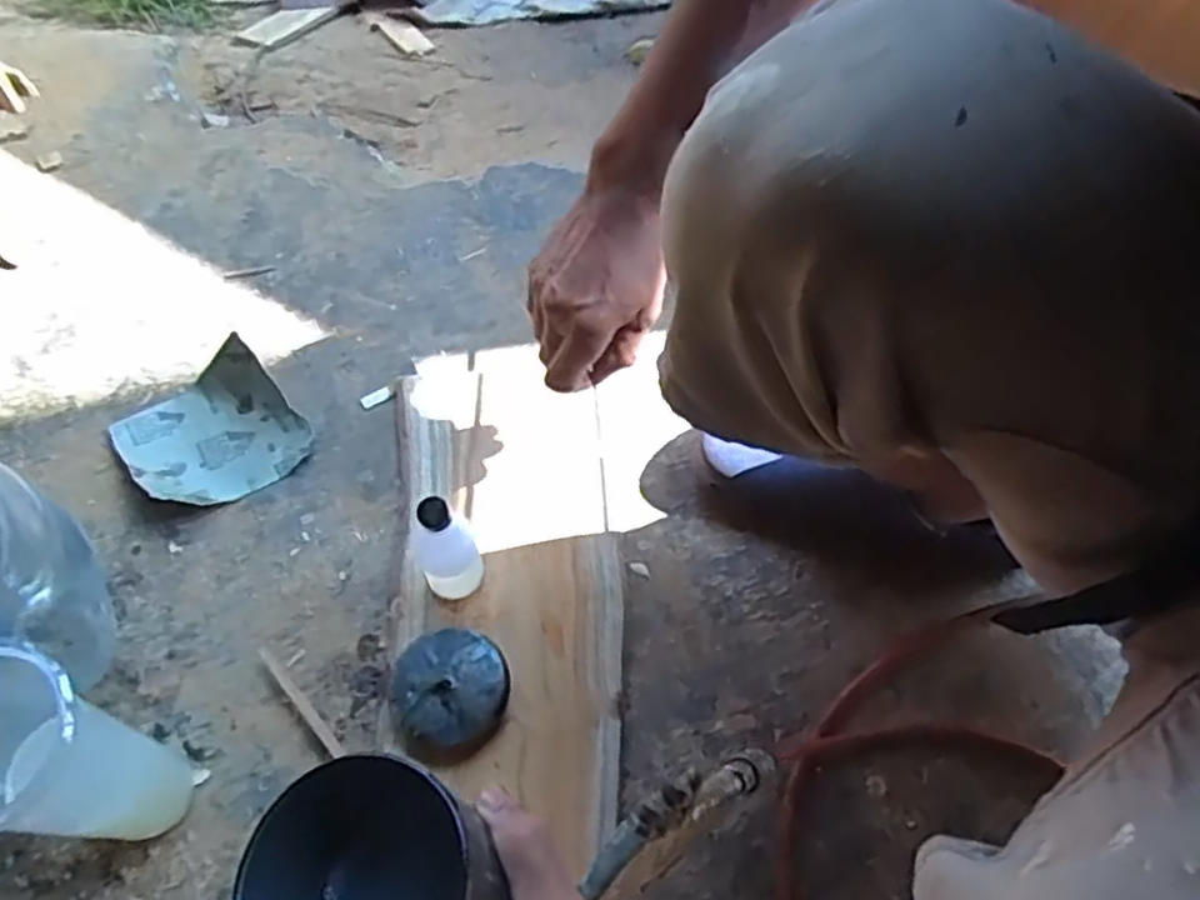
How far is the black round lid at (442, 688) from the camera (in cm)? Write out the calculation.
Edges: (449, 627), (449, 749)
Real size ≈ 8.3 cm
Size in pixels = 749 − 627 = 122 px
Focal length ≈ 870 px
Depth = focal length × real size / size in pixels = 870 × 8.3 / 122 = 59.2 cm
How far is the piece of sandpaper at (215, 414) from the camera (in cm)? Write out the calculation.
Edges: (144, 492), (279, 388)
Real size ≈ 13.8 cm
Size in pixels = √((279 − 144)² + (492 − 388)²) = 170 px
Depth = focal length × real size / size in pixels = 870 × 13.8 / 170 = 70.6 cm
